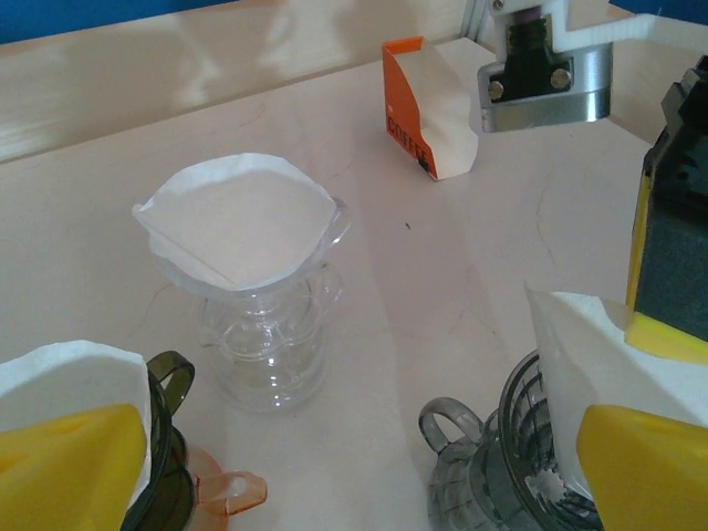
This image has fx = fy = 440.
If the wrist turned the camera toward the white filter, would it be turning left or right? Answer: Left
With image rows numbered from the top starting at zero, is the row number of the white filter smaller than that of the dark dripper? Answer: Yes
